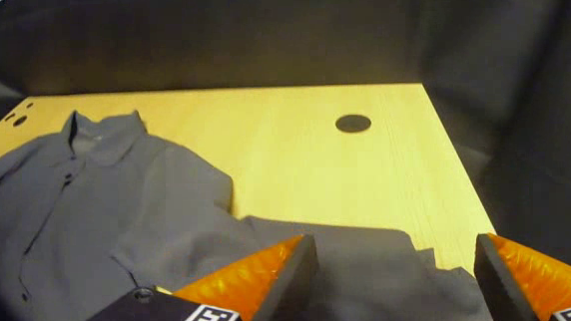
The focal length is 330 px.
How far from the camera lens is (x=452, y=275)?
23.2 centimetres

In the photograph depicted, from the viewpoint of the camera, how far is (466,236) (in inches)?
10.48

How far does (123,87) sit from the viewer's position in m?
0.642

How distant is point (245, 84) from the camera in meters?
0.592

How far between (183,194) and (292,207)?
13.1 cm

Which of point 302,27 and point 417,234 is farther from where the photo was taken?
point 302,27

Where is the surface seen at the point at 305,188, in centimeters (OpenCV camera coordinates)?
(2.2, 3.7, 36.9)

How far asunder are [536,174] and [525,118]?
11.6cm

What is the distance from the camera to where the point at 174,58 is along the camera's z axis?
0.557m

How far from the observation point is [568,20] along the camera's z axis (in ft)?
0.941

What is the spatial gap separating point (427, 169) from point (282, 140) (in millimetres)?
208

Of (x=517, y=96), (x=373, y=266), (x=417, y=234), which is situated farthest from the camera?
(x=517, y=96)

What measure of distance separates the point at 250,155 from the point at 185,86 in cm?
28.2

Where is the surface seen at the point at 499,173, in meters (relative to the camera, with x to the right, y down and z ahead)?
(0.394, 0.044, 0.503)

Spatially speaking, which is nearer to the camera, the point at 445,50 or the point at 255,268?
the point at 255,268

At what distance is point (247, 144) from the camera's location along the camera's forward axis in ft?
1.516

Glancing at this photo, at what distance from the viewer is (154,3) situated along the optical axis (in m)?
0.456

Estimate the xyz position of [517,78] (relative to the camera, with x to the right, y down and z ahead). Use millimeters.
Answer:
(388, -150, 417)

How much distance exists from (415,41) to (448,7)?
8.9 cm

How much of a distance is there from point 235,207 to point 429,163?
240 millimetres

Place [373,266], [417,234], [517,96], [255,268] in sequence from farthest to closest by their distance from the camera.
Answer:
1. [517,96]
2. [417,234]
3. [373,266]
4. [255,268]

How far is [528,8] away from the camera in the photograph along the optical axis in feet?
1.105

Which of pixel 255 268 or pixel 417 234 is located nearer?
pixel 255 268
